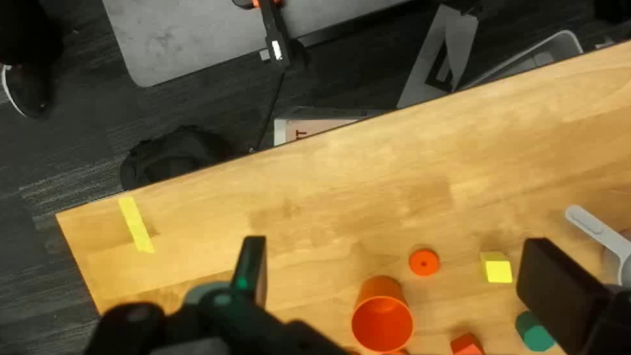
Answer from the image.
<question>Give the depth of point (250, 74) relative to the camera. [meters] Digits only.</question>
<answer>1.409</answer>
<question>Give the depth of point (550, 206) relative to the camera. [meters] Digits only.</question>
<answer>0.597</answer>
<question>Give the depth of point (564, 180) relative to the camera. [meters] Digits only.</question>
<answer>0.588</answer>
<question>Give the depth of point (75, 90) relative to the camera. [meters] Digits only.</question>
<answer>1.483</answer>
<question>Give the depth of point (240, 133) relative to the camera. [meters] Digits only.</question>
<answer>1.445</answer>
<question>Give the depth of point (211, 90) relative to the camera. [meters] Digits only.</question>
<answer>1.432</answer>
